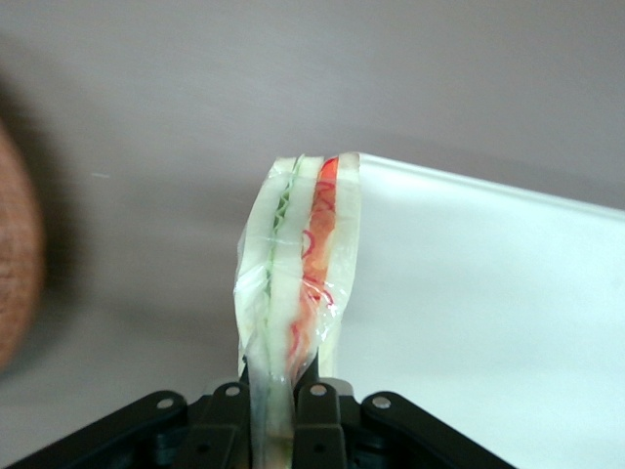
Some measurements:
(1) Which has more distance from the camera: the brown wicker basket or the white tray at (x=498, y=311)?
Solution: I'd go with the white tray.
